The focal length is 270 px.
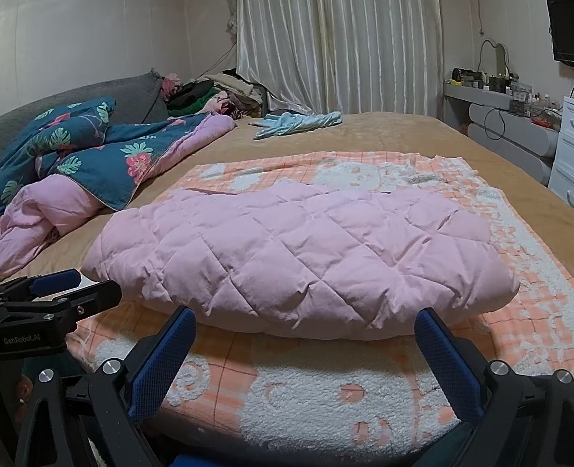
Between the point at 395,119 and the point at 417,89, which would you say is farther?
the point at 417,89

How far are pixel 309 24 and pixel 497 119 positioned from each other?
80.33 inches

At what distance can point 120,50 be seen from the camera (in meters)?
1.590

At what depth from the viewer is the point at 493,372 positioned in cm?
5.8

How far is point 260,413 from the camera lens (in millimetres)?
255

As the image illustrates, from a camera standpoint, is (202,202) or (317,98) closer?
(202,202)

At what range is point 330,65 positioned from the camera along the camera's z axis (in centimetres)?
242.8

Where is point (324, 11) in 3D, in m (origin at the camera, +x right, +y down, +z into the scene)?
(0.344, -2.303, 2.092)

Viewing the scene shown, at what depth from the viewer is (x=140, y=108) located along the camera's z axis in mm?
1754

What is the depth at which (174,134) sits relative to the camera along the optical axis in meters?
1.171

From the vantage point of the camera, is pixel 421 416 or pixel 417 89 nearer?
pixel 421 416

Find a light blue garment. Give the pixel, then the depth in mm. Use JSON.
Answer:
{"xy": [298, 123], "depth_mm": 1307}

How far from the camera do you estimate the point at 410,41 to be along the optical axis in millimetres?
2097

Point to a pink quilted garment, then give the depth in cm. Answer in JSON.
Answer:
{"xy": [307, 253], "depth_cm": 29.0}

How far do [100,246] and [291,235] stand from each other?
283mm

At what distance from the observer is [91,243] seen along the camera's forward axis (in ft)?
2.021

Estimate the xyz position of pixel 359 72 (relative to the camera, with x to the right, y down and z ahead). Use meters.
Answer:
(0.735, -1.705, 2.419)

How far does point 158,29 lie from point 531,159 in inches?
134.84

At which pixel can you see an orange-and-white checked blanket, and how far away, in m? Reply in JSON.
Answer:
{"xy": [316, 404], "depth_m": 0.248}

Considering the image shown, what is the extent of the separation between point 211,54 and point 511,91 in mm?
3132
